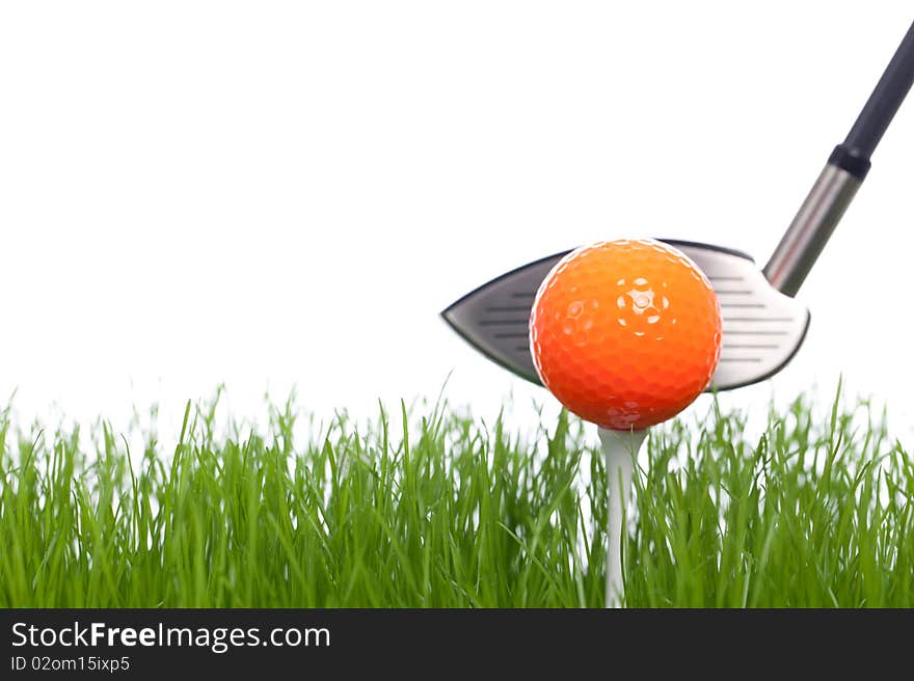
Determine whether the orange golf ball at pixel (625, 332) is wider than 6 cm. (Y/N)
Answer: N
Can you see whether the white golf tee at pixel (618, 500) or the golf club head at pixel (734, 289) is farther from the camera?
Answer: the golf club head
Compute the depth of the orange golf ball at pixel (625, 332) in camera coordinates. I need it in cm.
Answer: 35 cm
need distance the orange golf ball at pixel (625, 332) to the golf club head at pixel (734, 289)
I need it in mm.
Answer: 114 mm
